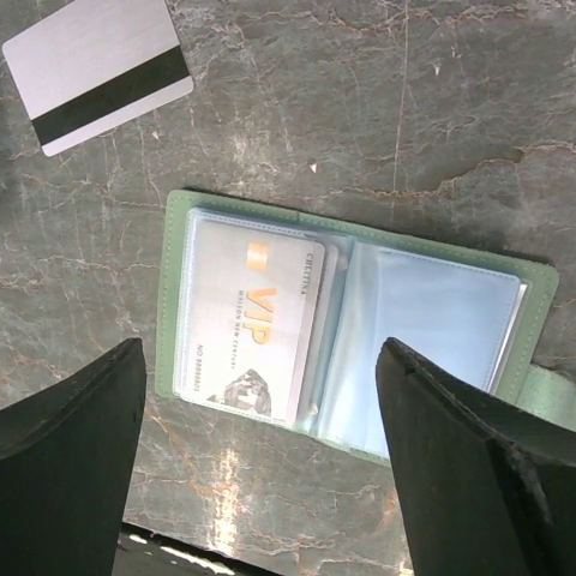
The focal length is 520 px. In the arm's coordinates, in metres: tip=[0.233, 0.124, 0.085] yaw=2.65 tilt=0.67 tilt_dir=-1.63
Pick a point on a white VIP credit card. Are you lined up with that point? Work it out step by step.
White VIP credit card: at (97, 65)
Where the gripper would land if lowered straight down: (316, 284)
Gap right in the image ≈ -0.101 m
Gap up in the image ≈ 0.088 m
Image right, in the arm's axes = (cos(yaw), sin(yaw)) = (cos(2.65), sin(2.65)) = (-0.882, 0.472)
Image up, in the arm's axes = (-sin(yaw), cos(yaw)) = (-0.472, -0.882)
Move = gap right · image right + gap up · image up = -0.101 · (-0.882, 0.472) + 0.088 · (-0.472, -0.882) = (0.048, -0.125) m
Goal = tip + move = (0.233, 0.124) + (0.048, -0.125) = (0.281, -0.001) m
Length of the move = √(0.048² + (-0.125)²) = 0.134 m
Lined up (within 0.02 m)? 0.134 ≥ 0.02, so no
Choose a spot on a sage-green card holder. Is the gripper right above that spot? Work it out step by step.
Sage-green card holder: at (454, 299)
Where the gripper would land if lowered straight down: (316, 284)
Gap right in the image ≈ 0.054 m
Gap up in the image ≈ -0.002 m
Image right, in the arm's axes = (cos(yaw), sin(yaw)) = (cos(2.65), sin(2.65)) = (-0.882, 0.472)
Image up, in the arm's axes = (-sin(yaw), cos(yaw)) = (-0.472, -0.882)
Move = gap right · image right + gap up · image up = 0.054 · (-0.882, 0.472) + (-0.002) · (-0.472, -0.882) = (-0.047, 0.027) m
Goal = tip + move = (0.233, 0.124) + (-0.047, 0.027) = (0.186, 0.151) m
Length of the move = √((-0.047)² + 0.027²) = 0.054 m
Lined up (within 0.02 m)? 0.054 ≥ 0.02, so no
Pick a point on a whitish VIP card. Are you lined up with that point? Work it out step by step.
Whitish VIP card: at (256, 267)
Where the gripper would land if lowered straight down: (316, 284)
Gap right in the image ≈ -0.025 m
Gap up in the image ≈ 0.006 m
Image right, in the arm's axes = (cos(yaw), sin(yaw)) = (cos(2.65), sin(2.65)) = (-0.882, 0.472)
Image up, in the arm's axes = (-sin(yaw), cos(yaw)) = (-0.472, -0.882)
Move = gap right · image right + gap up · image up = -0.025 · (-0.882, 0.472) + 0.006 · (-0.472, -0.882) = (0.019, -0.017) m
Goal = tip + move = (0.233, 0.124) + (0.019, -0.017) = (0.252, 0.107) m
Length of the move = √(0.019² + (-0.017)²) = 0.025 m
Lined up (within 0.02 m)? 0.025 ≥ 0.02, so no
